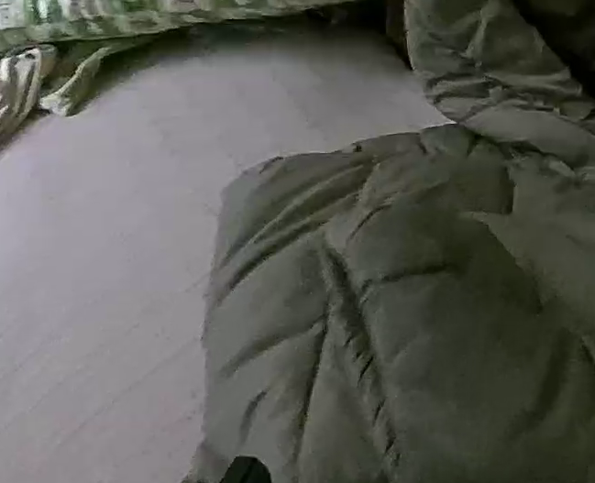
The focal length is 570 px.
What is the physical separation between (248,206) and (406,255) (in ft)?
0.300

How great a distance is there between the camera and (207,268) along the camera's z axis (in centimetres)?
32.6

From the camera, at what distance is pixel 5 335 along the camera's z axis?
0.318m

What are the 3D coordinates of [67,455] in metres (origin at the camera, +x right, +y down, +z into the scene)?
(-0.121, 0.100, 0.254)

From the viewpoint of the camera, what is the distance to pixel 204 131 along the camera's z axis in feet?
1.400

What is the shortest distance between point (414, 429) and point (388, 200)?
0.116 meters

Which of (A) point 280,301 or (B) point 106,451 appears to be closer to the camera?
(A) point 280,301

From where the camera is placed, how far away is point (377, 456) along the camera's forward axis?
163 millimetres

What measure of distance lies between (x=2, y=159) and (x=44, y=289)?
0.629ft

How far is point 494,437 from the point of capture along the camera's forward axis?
164 mm

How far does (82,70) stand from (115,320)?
283 millimetres

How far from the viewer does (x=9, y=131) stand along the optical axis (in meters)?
0.480

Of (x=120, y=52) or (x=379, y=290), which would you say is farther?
(x=120, y=52)

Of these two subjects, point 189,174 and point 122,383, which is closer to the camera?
point 122,383

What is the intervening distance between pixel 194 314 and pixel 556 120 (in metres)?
0.243

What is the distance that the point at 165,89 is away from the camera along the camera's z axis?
0.476 m

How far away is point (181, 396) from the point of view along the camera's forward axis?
10.54 inches

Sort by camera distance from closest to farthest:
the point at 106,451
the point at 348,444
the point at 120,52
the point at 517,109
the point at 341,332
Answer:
the point at 348,444 → the point at 341,332 → the point at 106,451 → the point at 517,109 → the point at 120,52

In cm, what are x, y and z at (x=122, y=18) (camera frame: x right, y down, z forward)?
(-16.1, -19.5, 45.6)

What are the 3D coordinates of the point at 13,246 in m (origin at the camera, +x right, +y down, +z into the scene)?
(-0.209, -0.003, 0.376)

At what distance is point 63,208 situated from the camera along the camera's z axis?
0.392m

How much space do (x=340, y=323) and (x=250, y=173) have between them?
122 millimetres

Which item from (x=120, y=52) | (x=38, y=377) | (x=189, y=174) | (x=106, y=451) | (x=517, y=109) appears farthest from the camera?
(x=120, y=52)
